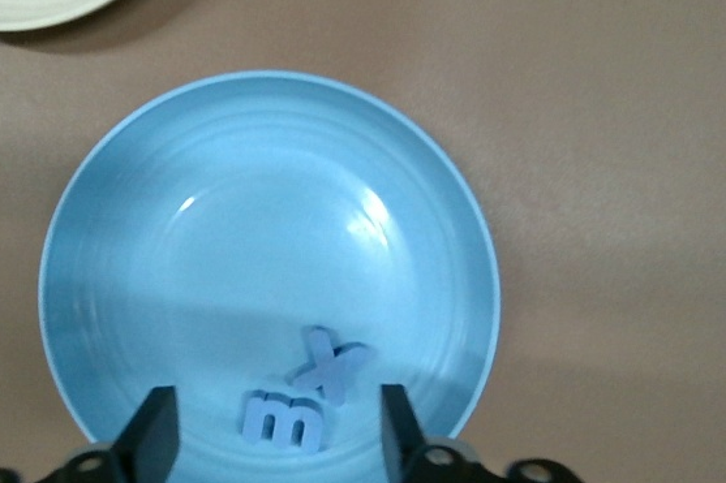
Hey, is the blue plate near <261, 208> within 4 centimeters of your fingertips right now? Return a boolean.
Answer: False
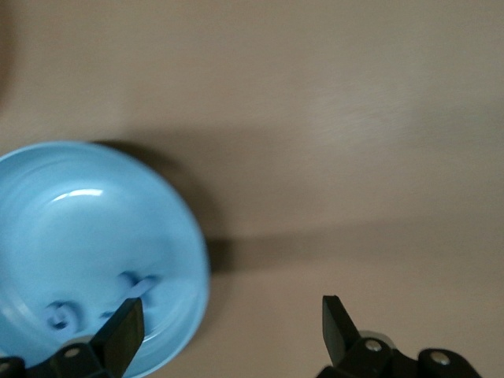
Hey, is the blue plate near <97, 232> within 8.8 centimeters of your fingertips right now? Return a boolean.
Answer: False
